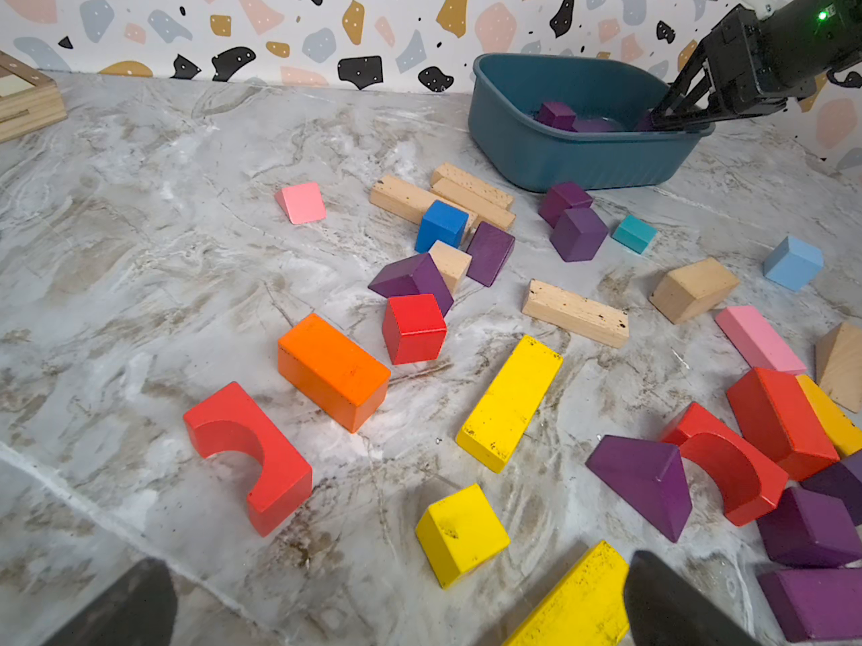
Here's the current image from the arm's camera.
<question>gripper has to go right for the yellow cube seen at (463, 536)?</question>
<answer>yes</answer>
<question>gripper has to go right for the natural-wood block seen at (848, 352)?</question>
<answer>yes</answer>
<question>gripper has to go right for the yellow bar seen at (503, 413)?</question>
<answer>yes</answer>
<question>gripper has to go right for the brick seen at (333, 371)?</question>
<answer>no</answer>
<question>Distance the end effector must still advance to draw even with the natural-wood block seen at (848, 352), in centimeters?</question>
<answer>23.2 cm.</answer>
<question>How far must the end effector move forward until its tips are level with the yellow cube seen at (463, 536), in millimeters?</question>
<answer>69 mm or so.</answer>
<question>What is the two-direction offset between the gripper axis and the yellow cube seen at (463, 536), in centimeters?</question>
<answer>The gripper should go 2.7 cm right and 7.5 cm down.</answer>
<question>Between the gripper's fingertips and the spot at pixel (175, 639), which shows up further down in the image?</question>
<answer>The spot at pixel (175, 639) is further down in the image.</answer>
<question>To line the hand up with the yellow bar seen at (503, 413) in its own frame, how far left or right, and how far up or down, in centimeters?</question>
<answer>The alignment correction needed for the yellow bar seen at (503, 413) in the tool frame is 5.7 cm right and 6.8 cm down.</answer>
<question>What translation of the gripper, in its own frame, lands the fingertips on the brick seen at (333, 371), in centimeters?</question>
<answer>Using the gripper's own axes, the move from the fingertips to the brick seen at (333, 371) is 3.4 cm left, 3.8 cm down and 13.2 cm forward.</answer>
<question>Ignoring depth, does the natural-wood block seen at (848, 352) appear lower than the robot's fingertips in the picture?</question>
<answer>No.</answer>
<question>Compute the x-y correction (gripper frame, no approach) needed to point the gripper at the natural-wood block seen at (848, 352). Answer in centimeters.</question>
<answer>Go 33.9 cm right and 8.6 cm down.</answer>
